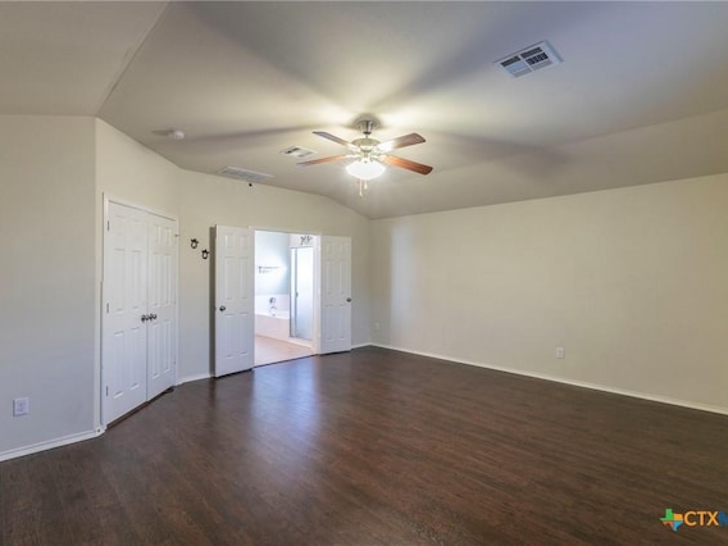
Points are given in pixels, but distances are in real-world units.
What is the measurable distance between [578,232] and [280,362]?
4.76 meters

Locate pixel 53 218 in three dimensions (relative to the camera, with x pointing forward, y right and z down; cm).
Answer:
(307, -260, -45)

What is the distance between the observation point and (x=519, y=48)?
87.6 inches

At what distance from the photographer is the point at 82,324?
126 inches

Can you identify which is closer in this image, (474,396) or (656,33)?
(656,33)

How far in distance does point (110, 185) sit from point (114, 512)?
2703mm

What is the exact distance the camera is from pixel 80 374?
3186 mm

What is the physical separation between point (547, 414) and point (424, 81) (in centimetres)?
343

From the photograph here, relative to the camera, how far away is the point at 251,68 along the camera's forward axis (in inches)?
96.1

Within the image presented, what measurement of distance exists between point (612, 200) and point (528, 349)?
2.22m

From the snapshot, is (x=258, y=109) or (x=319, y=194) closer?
(x=258, y=109)

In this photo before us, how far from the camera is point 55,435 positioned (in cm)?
306

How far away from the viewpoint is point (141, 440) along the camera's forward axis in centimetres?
321

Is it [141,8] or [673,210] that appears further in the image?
[673,210]

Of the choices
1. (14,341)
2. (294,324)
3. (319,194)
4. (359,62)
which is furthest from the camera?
(294,324)

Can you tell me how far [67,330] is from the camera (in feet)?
10.3

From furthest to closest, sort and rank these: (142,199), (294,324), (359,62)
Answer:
(294,324) → (142,199) → (359,62)

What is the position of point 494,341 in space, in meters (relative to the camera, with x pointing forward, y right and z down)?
(5.69, 1.98, 1.05)

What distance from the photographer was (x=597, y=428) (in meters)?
3.53

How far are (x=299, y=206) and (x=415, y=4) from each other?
178 inches

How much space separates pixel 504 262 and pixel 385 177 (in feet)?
7.17

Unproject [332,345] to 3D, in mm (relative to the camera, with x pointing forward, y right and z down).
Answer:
(6646, -566, 1301)

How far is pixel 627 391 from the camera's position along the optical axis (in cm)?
450
